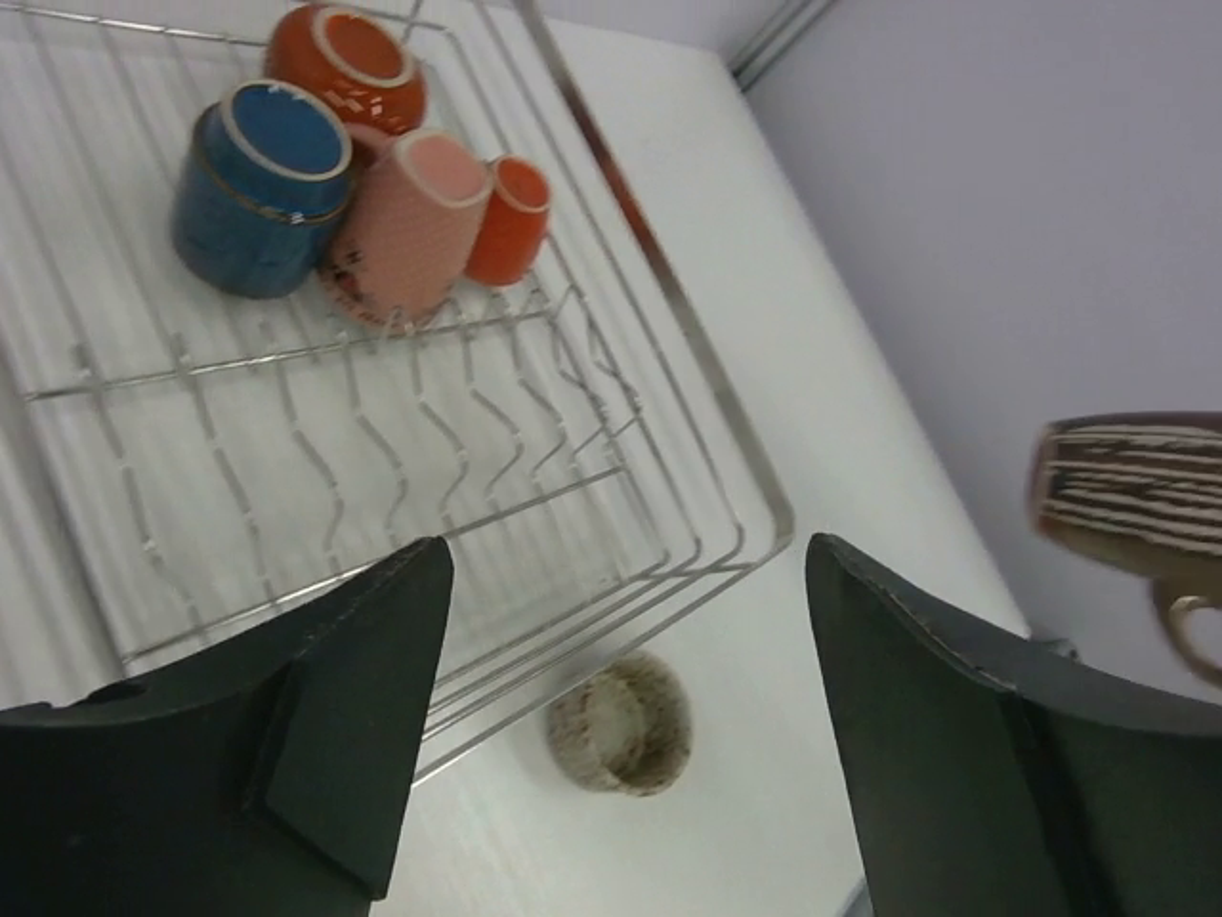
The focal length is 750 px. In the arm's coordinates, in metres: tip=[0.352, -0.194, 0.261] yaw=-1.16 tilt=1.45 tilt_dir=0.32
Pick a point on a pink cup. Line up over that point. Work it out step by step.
Pink cup: at (405, 239)
Where the gripper would land: (301, 740)
Offset right in the picture ≈ -0.024 m (measured parallel to the ground, though from here the point appears right of the landing spot)
Offset up in the picture ≈ 0.200 m
Picture right, in the arm's axes = (cos(yaw), sin(yaw)) = (cos(-1.16), sin(-1.16)) = (0.399, -0.917)
Picture up, in the arm's axes = (-sin(yaw), cos(yaw)) = (0.917, 0.399)
Move = offset right × picture right + offset up × picture up = -0.024 × (0.399, -0.917) + 0.200 × (0.917, 0.399) = (0.174, 0.102) m
New position = tip + move = (0.352, -0.194) + (0.174, 0.102) = (0.526, -0.092) m
Length of the move = √(0.174² + 0.102²) = 0.202 m
Lined up before the move (within 0.02 m)? 0.202 ≥ 0.02, so no
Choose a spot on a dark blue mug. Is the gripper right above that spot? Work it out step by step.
Dark blue mug: at (264, 182)
Where the gripper would land: (301, 740)
Offset right in the picture ≈ -0.085 m
Offset up in the picture ≈ 0.189 m
Picture right, in the arm's axes = (cos(yaw), sin(yaw)) = (cos(-1.16), sin(-1.16)) = (0.399, -0.917)
Picture up, in the arm's axes = (-sin(yaw), cos(yaw)) = (0.917, 0.399)
Move = offset right × picture right + offset up × picture up = -0.085 × (0.399, -0.917) + 0.189 × (0.917, 0.399) = (0.139, 0.153) m
New position = tip + move = (0.352, -0.194) + (0.139, 0.153) = (0.491, -0.041) m
Length of the move = √(0.139² + 0.153²) = 0.207 m
Lined up (within 0.02 m)? 0.207 ≥ 0.02, so no
